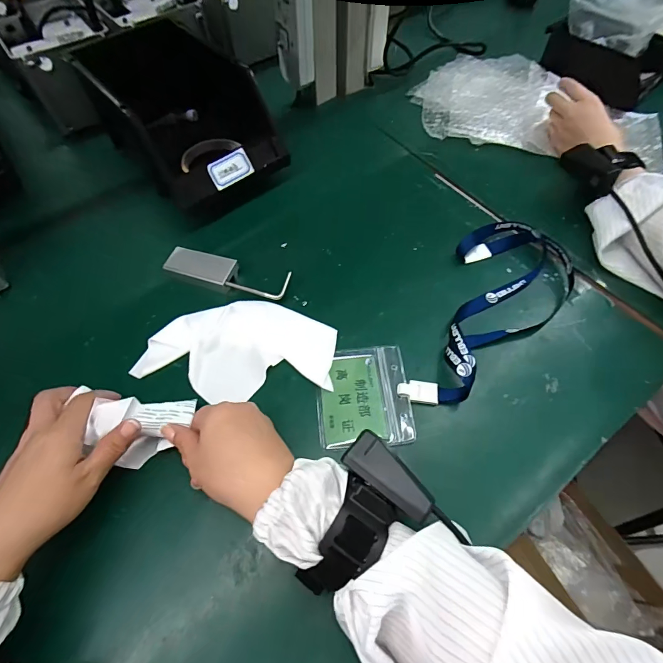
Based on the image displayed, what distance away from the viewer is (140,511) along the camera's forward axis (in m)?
0.323

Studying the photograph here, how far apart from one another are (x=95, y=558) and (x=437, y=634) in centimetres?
26.0

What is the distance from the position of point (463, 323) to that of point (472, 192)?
20.9cm

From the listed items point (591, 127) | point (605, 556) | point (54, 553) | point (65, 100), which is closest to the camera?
point (54, 553)

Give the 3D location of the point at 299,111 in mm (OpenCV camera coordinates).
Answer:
(-50, -346, 605)

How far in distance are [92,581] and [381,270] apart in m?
0.392

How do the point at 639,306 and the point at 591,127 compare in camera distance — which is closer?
the point at 639,306

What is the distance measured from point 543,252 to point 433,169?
0.188 meters

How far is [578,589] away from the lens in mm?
730

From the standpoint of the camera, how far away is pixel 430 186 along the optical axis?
51.4 centimetres

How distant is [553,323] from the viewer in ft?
1.320

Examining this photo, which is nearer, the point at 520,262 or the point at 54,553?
the point at 54,553

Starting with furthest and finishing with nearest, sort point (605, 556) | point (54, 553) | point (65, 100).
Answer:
point (605, 556), point (65, 100), point (54, 553)

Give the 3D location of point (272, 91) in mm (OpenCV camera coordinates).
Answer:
(-93, -382, 613)

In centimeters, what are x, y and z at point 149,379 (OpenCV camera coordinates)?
(-18.0, 4.7, 38.0)

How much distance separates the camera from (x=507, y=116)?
0.556m

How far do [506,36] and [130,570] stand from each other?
1096mm

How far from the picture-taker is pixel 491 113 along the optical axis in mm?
561

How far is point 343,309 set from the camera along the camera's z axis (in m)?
0.427

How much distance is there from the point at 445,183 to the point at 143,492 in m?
0.497

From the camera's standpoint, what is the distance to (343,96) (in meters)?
0.618

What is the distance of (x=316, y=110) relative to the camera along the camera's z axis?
606mm

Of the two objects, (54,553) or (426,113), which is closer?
(54,553)
